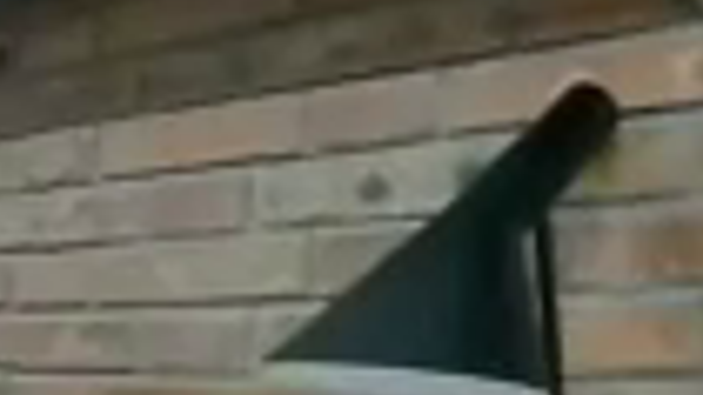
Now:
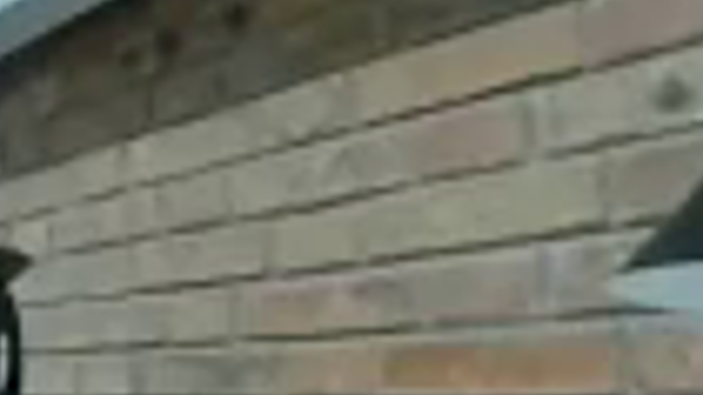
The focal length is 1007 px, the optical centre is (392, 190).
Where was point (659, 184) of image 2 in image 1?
[348, 265]
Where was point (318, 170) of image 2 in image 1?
[59, 214]
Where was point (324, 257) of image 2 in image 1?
[57, 296]
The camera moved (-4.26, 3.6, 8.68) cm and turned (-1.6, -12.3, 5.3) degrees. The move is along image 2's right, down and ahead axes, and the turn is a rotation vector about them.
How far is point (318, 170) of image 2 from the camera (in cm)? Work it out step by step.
Match in image 1: (59, 214)
Lens distortion: too large to triangulate
Estimated depth ≈ 90.7 cm
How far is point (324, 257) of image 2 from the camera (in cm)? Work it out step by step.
Match in image 1: (57, 296)
Lens distortion: too large to triangulate
Estimated depth ≈ 89.7 cm
